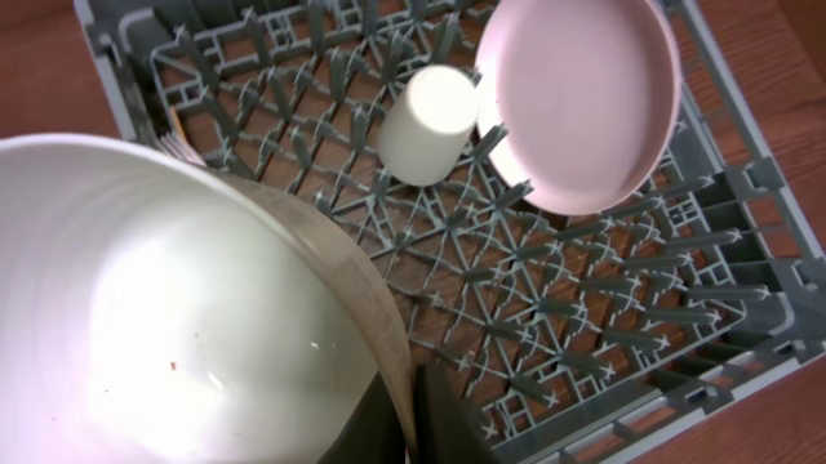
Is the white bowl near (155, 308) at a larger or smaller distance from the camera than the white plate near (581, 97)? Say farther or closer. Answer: Closer
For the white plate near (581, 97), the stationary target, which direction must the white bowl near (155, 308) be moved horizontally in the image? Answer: Right
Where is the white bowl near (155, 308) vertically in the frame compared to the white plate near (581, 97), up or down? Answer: Down
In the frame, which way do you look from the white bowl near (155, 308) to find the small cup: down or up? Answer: Up
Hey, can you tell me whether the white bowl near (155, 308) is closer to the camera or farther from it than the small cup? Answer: Closer
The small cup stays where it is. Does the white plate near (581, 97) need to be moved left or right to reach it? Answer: Left
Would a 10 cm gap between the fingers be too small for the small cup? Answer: Nope
